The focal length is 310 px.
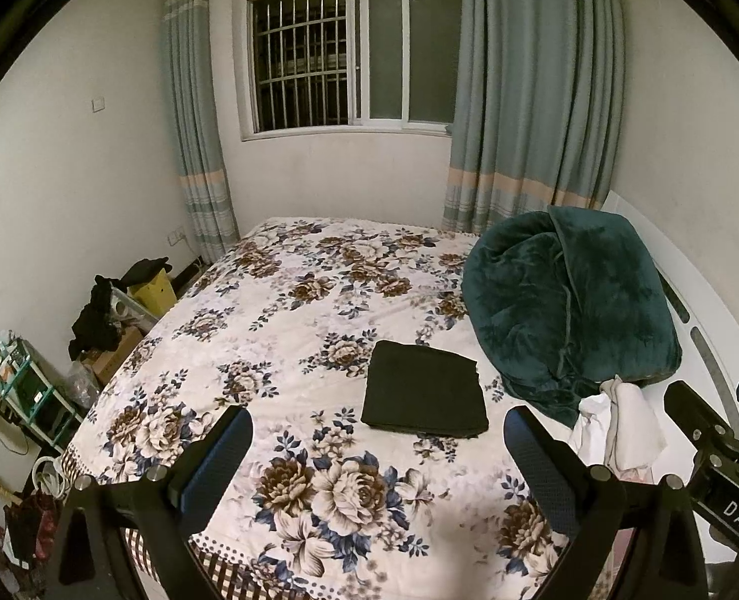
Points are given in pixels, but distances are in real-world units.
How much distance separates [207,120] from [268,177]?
693 mm

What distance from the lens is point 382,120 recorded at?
1759mm

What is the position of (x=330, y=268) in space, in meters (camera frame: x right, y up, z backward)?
(-0.187, 0.149, -1.467)

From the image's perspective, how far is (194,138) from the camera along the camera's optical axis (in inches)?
72.04

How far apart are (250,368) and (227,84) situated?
2.040m

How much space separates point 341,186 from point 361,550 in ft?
6.449

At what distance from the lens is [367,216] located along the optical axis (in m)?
2.051

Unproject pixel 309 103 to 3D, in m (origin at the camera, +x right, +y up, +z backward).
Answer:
(-0.436, 1.422, -1.872)

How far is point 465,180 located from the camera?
5.324 feet

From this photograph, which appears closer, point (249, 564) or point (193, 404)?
point (249, 564)

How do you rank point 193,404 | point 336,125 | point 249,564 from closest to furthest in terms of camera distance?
point 249,564 → point 193,404 → point 336,125

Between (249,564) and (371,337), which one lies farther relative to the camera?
(371,337)

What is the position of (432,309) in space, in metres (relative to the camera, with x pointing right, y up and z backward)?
(0.250, -0.037, -1.217)

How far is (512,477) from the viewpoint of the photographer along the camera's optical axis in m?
0.689

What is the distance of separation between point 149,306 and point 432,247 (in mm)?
1978

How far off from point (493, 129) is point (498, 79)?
311mm

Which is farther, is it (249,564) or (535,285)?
(535,285)

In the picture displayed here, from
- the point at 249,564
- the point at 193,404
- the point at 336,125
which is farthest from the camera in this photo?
the point at 336,125

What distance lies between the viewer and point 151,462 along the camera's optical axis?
0.674m

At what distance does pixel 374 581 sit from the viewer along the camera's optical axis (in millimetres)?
493

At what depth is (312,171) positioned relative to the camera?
6.438ft

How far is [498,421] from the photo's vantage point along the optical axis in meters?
0.838

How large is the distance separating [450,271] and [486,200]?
63.3 cm
